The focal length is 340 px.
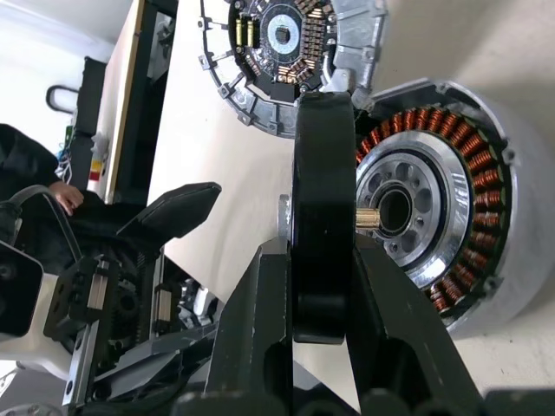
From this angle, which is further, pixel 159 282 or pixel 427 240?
pixel 159 282

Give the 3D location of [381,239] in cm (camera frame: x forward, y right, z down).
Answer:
(13.9, 4.4, 1.2)

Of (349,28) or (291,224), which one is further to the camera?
(349,28)

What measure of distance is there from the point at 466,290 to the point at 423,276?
0.016 metres

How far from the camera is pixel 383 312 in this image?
6.3cm

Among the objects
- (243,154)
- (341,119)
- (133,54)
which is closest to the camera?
(341,119)

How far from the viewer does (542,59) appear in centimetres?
11.5

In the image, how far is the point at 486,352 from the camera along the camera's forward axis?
125 millimetres

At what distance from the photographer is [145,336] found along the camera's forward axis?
0.631 ft

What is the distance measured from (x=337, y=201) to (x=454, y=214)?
0.196ft

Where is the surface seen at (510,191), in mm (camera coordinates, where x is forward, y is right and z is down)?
(100, 69, -6)

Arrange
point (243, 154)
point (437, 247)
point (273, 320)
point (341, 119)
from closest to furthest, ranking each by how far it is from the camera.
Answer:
point (273, 320) → point (341, 119) → point (437, 247) → point (243, 154)

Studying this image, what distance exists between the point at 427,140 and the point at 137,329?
0.176m

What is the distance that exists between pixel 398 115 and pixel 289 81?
46 millimetres

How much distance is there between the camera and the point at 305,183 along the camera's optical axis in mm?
77

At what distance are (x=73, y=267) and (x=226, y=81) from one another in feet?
0.433

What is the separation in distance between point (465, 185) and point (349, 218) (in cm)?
5.9

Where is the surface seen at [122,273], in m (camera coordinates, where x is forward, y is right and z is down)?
(0.202, -0.090, 0.037)

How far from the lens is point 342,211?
7.6 centimetres

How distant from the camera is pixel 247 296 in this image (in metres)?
0.068

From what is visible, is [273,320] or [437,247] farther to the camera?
[437,247]

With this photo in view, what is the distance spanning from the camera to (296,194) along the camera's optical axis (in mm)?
77

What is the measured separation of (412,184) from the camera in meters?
0.129
